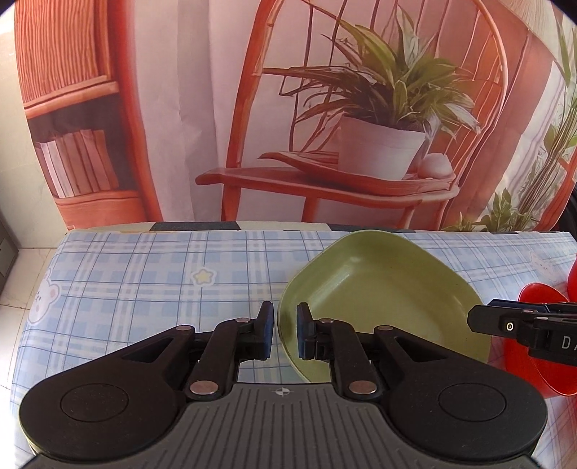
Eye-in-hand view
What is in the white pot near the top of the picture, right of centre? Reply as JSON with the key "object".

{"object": "leafy green plant"}

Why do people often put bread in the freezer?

Freezing bread keeps it from going stale or mouldy for much longer.

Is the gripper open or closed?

Nearly closed, with a small gap

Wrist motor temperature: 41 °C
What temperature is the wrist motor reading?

The wrist motor is reading 41 °C.

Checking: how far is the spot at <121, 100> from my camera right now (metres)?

0.24 meters

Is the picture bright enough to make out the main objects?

Yes, it is well lit

